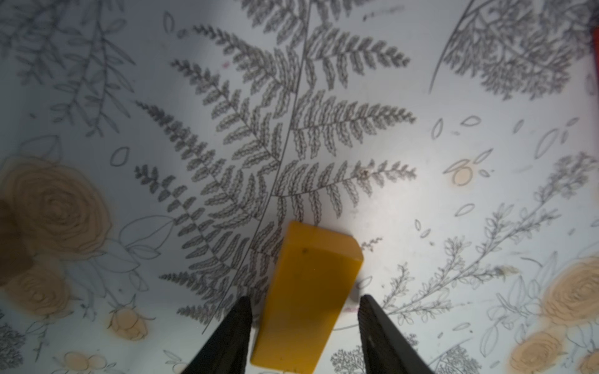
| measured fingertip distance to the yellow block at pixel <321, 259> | 1.2 inches |
